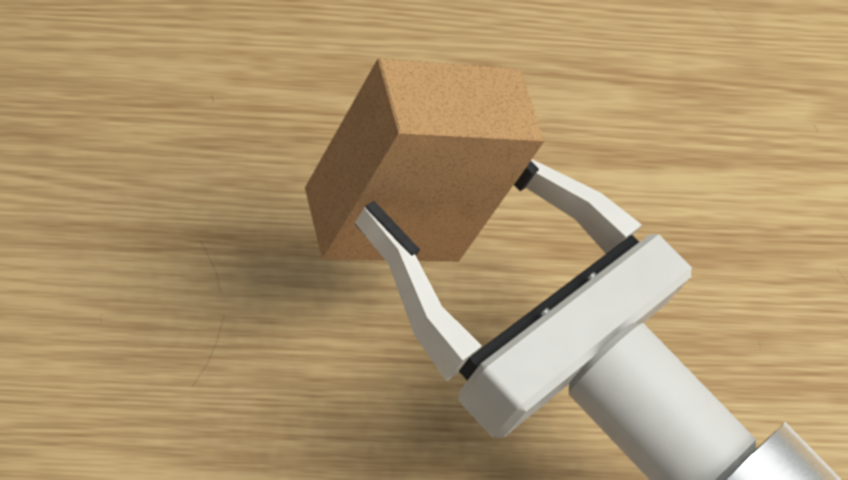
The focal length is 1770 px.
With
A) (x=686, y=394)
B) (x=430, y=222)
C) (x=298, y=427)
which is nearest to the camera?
(x=686, y=394)

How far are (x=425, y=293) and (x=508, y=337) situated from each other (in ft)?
0.128

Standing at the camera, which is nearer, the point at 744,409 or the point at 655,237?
the point at 655,237

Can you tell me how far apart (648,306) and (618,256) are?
0.031 m

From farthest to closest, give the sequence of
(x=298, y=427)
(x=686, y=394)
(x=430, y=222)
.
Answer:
1. (x=298, y=427)
2. (x=430, y=222)
3. (x=686, y=394)

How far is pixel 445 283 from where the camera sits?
0.873 meters

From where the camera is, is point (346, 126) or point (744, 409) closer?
point (346, 126)

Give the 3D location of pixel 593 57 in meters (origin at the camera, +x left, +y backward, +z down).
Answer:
(-0.092, -0.959, -0.099)

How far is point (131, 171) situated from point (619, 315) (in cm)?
28.3

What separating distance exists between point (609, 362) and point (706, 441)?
0.165 ft

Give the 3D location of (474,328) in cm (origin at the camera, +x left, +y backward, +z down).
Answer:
(-2.5, -86.0, 4.3)

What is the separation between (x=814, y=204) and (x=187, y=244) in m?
0.323

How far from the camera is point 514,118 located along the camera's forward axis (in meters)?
0.741

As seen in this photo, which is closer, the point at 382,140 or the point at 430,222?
the point at 382,140

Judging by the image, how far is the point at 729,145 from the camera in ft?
3.061

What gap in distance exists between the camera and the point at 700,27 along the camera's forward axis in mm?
976

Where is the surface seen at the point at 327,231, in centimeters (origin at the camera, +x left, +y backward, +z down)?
(4.2, -77.4, -0.4)

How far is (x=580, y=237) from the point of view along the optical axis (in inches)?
35.20

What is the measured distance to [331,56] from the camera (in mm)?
945

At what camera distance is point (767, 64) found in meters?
0.965

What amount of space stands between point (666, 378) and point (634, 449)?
3.2 cm

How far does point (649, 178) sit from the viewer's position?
3.010 ft

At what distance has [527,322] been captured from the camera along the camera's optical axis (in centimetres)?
73.5
